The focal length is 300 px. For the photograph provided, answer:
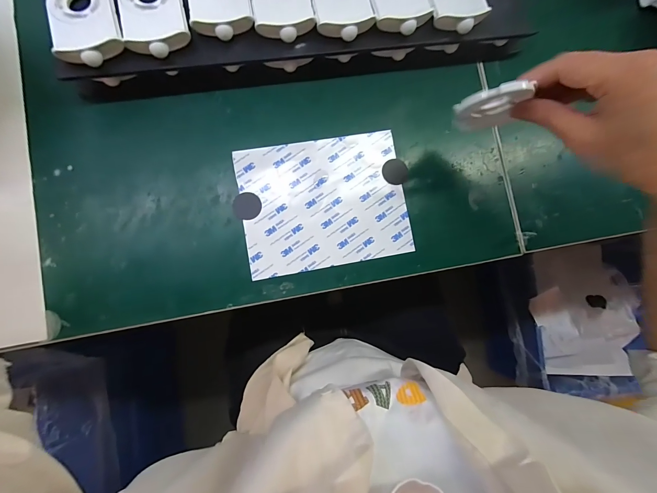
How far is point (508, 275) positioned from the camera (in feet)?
3.295

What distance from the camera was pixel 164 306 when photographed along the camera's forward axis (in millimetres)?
309

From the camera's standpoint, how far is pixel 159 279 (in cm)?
30.9

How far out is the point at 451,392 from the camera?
0.256m

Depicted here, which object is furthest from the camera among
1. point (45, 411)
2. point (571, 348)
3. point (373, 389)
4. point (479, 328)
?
point (479, 328)

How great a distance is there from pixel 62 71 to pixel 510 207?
0.474m

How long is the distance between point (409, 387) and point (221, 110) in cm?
33.8

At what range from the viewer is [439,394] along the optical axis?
0.848 feet

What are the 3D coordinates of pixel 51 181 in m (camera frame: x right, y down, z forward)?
(-0.282, -0.066, 0.309)

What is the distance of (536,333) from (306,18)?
41.83 inches

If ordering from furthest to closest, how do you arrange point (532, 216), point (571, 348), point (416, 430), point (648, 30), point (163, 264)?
point (571, 348), point (648, 30), point (532, 216), point (163, 264), point (416, 430)

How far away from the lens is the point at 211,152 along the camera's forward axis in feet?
1.052

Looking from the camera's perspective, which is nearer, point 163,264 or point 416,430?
point 416,430

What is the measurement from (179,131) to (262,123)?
87 mm

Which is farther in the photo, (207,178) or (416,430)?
(207,178)

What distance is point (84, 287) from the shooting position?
0.301 m

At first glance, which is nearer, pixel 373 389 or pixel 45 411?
pixel 373 389

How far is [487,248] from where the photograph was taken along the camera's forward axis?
0.337 metres

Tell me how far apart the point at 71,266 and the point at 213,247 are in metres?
0.137

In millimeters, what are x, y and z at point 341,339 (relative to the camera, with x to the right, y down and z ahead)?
(21, 150, 488)

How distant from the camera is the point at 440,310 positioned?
534 mm

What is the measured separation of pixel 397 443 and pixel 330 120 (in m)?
0.313

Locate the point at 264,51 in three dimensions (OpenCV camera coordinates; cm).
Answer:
(-6.4, -19.5, 30.6)
